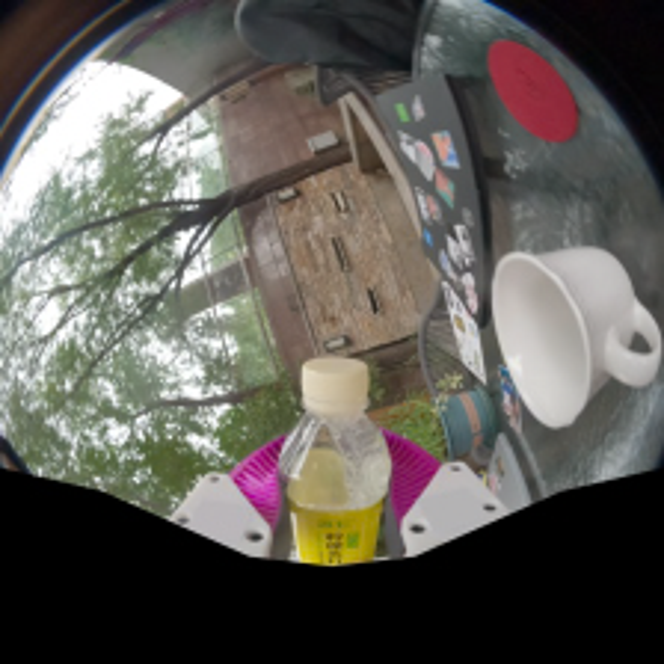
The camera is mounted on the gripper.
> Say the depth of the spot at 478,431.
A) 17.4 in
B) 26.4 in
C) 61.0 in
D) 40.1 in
A
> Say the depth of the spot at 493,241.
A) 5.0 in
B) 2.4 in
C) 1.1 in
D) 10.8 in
D
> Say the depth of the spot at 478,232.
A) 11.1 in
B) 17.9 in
A
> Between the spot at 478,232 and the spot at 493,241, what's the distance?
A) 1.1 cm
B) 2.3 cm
B
